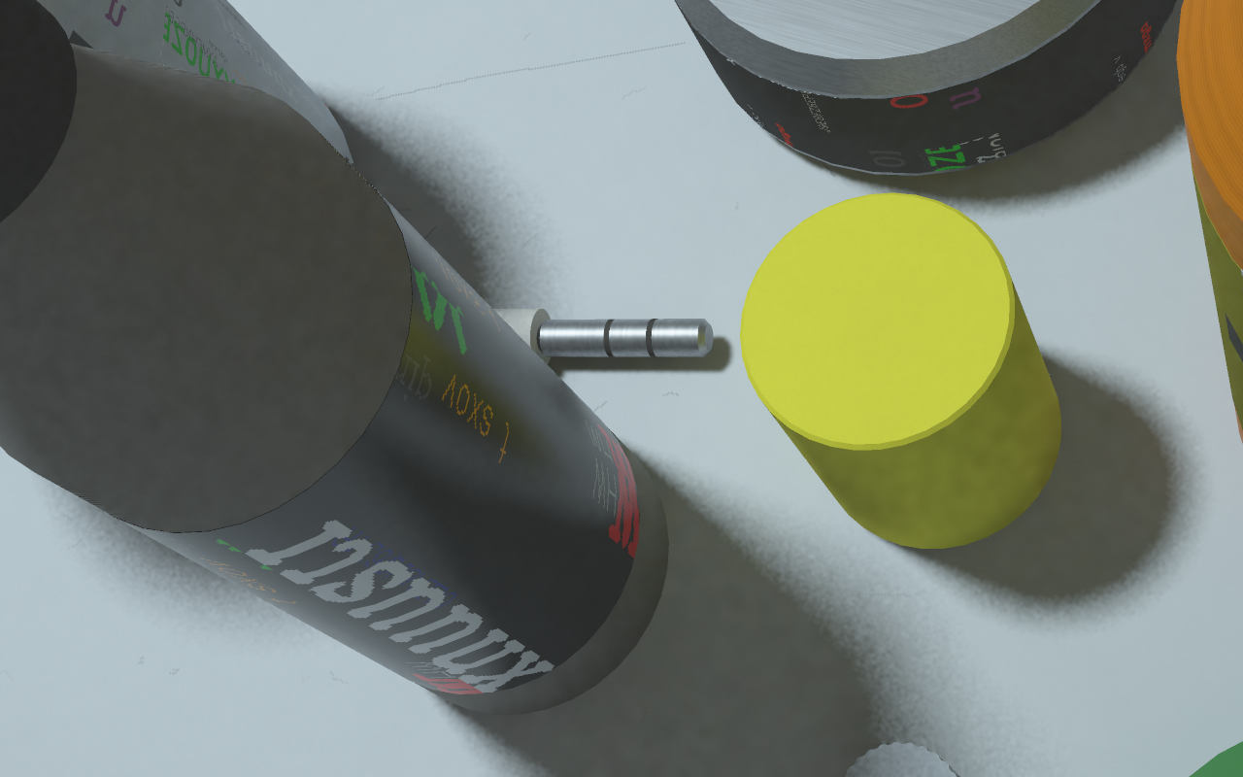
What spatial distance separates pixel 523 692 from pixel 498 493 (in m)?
0.058

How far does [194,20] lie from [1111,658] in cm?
17.1

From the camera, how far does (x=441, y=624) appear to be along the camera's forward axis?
0.278 meters

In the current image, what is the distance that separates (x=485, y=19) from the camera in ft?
1.234

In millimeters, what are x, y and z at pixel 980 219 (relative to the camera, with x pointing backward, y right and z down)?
(-327, 59, -28)

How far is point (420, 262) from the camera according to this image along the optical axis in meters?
0.245

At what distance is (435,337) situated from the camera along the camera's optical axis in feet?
0.799

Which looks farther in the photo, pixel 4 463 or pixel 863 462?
pixel 4 463

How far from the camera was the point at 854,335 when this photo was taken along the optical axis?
275 millimetres

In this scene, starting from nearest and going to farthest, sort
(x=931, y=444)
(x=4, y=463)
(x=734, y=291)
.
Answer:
1. (x=931, y=444)
2. (x=734, y=291)
3. (x=4, y=463)

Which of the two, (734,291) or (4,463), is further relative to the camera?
(4,463)

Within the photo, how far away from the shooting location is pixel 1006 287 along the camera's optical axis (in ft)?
0.886

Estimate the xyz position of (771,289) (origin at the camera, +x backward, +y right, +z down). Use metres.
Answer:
(-0.282, 0.021, -0.014)

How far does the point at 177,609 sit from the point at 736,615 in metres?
0.103

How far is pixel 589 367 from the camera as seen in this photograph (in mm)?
341

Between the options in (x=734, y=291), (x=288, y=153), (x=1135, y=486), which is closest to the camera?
(x=288, y=153)

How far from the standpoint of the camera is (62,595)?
36.0cm

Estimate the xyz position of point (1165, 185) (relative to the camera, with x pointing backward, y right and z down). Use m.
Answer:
(-0.318, 0.087, -0.032)

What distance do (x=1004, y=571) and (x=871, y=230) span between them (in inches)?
2.37

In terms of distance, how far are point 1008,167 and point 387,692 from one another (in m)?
0.134

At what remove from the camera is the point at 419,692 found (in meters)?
0.330

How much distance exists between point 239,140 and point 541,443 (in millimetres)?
74

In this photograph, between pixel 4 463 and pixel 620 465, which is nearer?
pixel 620 465
